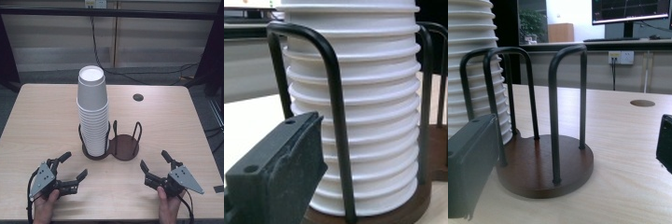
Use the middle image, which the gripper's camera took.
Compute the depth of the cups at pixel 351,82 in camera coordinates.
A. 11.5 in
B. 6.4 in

B

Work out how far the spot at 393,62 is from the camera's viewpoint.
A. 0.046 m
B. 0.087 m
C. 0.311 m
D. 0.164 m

D

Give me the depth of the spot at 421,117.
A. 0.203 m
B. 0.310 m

A

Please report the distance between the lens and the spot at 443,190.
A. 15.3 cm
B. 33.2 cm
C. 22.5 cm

C

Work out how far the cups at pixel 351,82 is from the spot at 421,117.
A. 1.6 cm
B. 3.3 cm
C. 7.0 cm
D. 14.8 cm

C

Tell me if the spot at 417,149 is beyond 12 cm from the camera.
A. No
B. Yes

B

